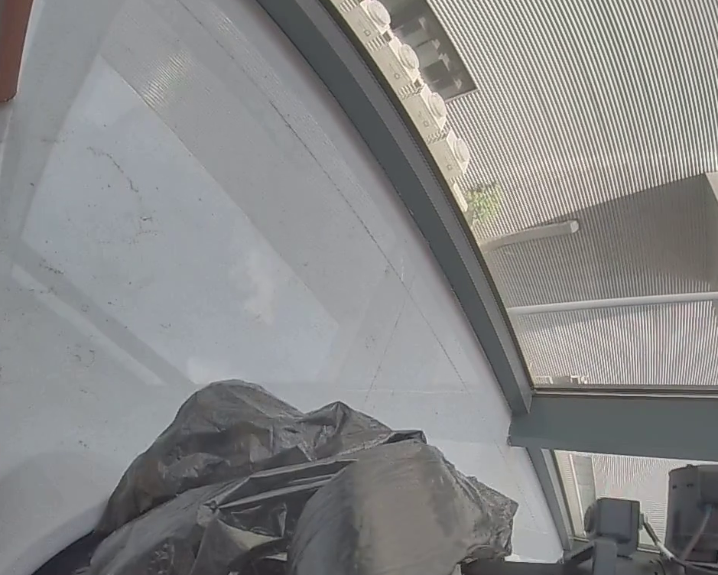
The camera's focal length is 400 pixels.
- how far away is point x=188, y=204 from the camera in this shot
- I'd say 44.3 cm.
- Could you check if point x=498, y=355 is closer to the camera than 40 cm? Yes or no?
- no
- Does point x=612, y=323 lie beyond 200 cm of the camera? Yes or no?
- no
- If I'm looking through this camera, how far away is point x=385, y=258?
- Its depth is about 75.2 cm.
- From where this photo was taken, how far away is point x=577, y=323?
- Close to 90.7 cm.
